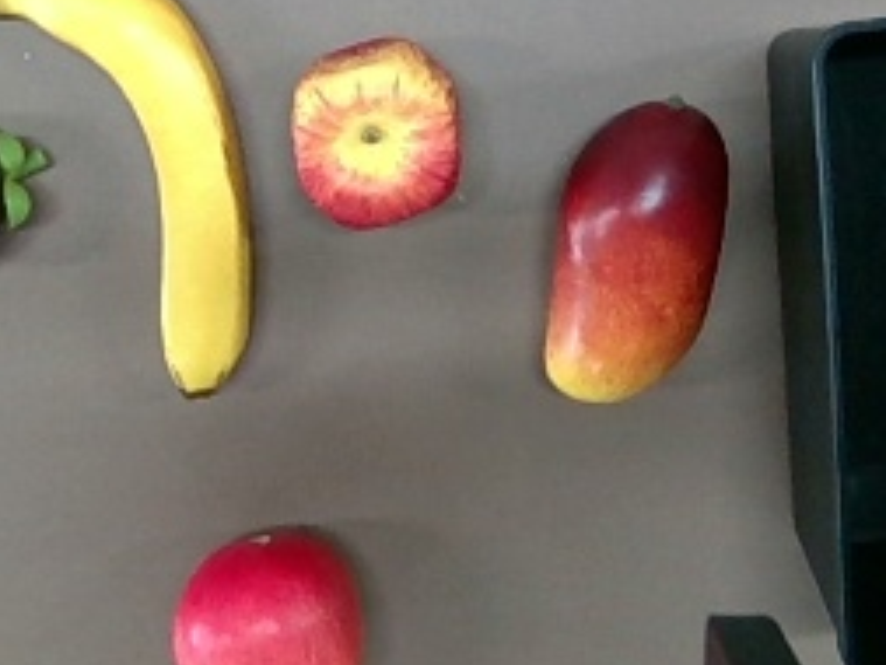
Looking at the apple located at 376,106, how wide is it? Around 60 millimeters.
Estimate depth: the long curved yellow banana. Around 519 millimeters.
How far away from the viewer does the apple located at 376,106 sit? Around 493 millimeters.
